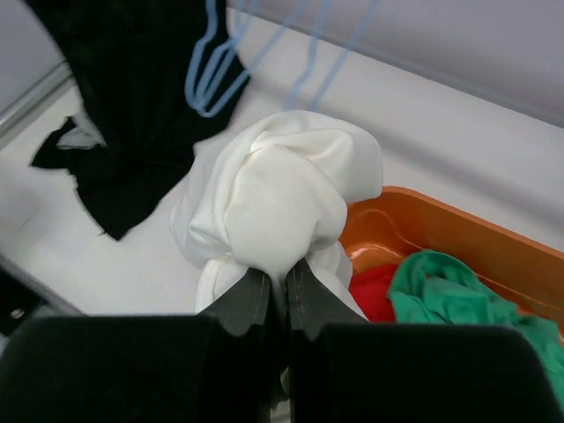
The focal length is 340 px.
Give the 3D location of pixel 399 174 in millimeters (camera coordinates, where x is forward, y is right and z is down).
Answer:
(613, 208, -75)

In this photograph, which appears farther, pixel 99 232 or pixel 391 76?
pixel 391 76

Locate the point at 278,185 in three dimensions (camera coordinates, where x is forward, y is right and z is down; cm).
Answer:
(12.3, -0.2, -1.1)

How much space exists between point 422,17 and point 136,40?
1.699 ft

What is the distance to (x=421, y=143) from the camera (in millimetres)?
640

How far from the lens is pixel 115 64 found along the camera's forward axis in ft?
1.523

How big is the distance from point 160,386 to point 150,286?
21.54 inches

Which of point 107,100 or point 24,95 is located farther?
point 24,95

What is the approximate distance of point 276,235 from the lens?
0.116 m

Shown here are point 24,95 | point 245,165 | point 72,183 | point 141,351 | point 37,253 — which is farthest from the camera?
point 24,95

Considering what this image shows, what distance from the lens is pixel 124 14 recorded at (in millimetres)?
435

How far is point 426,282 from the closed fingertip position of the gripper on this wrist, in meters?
0.299

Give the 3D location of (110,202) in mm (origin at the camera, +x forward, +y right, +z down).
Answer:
(585, -295, -24)

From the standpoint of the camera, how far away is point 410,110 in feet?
2.214

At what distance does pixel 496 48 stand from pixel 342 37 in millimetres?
308

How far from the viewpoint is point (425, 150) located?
0.633 meters

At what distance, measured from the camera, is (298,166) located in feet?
0.410

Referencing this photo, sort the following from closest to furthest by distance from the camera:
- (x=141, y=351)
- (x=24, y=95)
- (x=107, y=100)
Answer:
(x=141, y=351) → (x=107, y=100) → (x=24, y=95)

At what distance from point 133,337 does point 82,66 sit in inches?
20.44

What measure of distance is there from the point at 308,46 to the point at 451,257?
0.556 metres

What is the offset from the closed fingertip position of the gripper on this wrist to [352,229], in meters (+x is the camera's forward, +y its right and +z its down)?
(0.315, 0.095, 0.001)

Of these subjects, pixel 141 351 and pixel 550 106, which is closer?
pixel 141 351

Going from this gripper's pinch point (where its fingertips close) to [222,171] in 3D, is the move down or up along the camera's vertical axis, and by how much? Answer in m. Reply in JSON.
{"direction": "up", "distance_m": 0.034}

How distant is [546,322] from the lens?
0.441 m

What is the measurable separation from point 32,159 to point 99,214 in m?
0.194

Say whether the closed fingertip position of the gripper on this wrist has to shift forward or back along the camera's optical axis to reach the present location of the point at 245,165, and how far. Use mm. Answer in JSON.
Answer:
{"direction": "back", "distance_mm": 25}

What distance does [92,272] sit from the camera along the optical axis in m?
0.544
